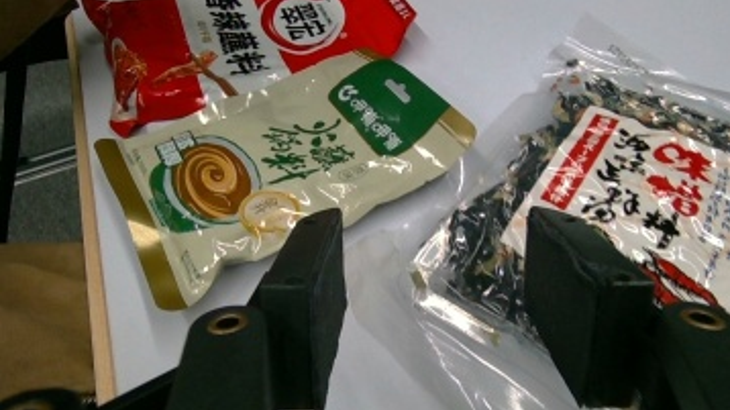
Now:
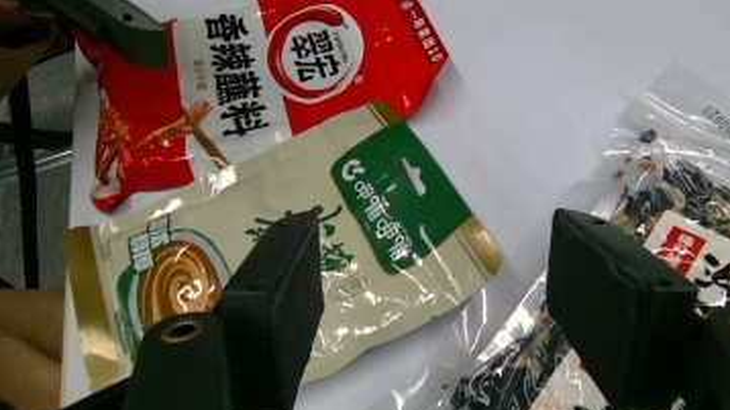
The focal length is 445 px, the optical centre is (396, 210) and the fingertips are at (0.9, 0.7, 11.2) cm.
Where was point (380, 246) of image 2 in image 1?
[376, 142]
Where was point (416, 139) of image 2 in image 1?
[399, 65]
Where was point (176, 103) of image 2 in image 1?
[185, 50]
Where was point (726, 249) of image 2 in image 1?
[633, 126]
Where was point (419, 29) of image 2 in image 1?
out of view
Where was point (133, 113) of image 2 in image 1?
[148, 54]
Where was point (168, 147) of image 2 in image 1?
[183, 81]
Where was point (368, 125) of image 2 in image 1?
[356, 62]
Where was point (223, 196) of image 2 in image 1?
[237, 116]
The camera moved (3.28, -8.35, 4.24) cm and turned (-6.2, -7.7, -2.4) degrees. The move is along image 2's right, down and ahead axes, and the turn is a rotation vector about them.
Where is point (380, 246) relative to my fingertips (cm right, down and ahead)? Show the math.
Match in image 1: (376, 142)
Lens distortion: small
With the camera's turn undone = (376, 142) rotated by (6.2, 7.7, 2.4) degrees = (440, 92)
Disparity in y = 92 - 246 = -154 px
Pixels from centre = 92 - 210 = -118 px
Depth = (focal length · move down - pixels from centre · move ahead) / disparity = (445 · (-8.35) - (-118) · 4.24) / (-154) = (-3715.75 - (-500.32)) / (-154) = -3215.43 / (-154) = 20.9 cm
Right of the camera = (x - centre x) · depth / focal length = (380 - 396) · 20.9 / 445 = -0.8 cm
Down from the camera = (y - centre y) · depth / focal length = (246 - 210) · 20.9 / 445 = 1.7 cm
From the fingertips = (right, down, depth) - fingertips = (-0.8, 1.7, 20.9) - (0.9, 0.7, 11.2) = (-1.7, 1.0, 9.7) cm
If I closed now, would that point be between the fingertips? no
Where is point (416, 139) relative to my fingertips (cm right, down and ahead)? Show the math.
Match in image 1: (399, 65)
Lens distortion: small
With the camera's turn undone = (399, 65) rotated by (6.2, 7.7, 2.4) degrees = (468, 9)
Disparity in y = 9 - 139 = -130 px
Pixels from centre = 9 - 210 = -201 px
Depth = (focal length · move down - pixels from centre · move ahead) / disparity = (445 · (-8.35) - (-201) · 4.24) / (-130) = (-3715.75 - (-852.24)) / (-130) = -2863.51 / (-130) = 22.0 cm
Right of the camera = (x - centre x) · depth / focal length = (416 - 396) · 22.0 / 445 = 1.0 cm
Down from the camera = (y - centre y) · depth / focal length = (139 - 210) · 22.0 / 445 = -3.5 cm
From the fingertips = (right, down, depth) - fingertips = (1.0, -3.5, 22.0) - (0.9, 0.7, 11.2) = (0.1, -4.2, 10.8) cm
If I closed now, would that point be between the fingertips? no
